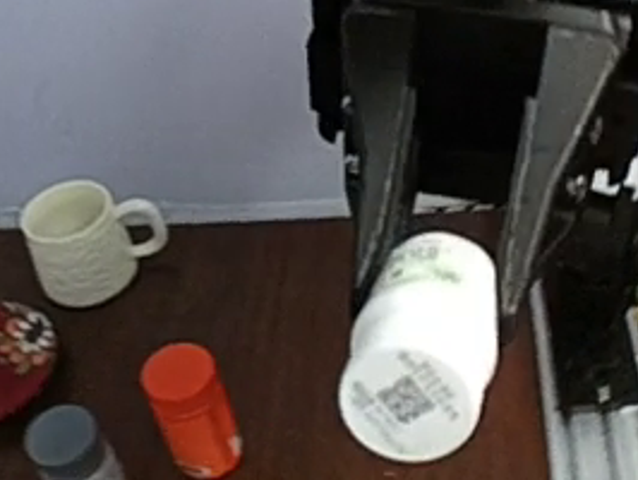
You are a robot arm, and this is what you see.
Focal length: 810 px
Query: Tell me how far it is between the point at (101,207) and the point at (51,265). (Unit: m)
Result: Approximately 0.076 m.
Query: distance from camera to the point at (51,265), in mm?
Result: Approximately 725 mm.
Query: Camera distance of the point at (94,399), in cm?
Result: Approximately 67.3 cm.
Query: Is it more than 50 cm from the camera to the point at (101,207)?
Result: Yes.
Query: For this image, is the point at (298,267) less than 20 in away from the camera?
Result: No.
